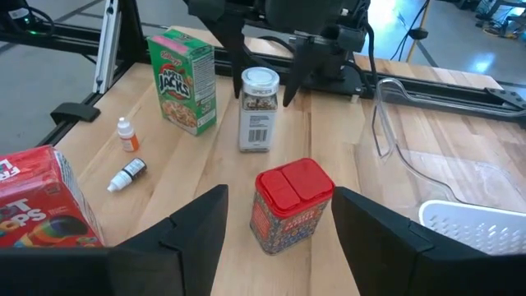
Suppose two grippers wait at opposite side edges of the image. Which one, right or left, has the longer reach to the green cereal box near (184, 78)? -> right
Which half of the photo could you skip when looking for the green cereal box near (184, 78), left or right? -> right
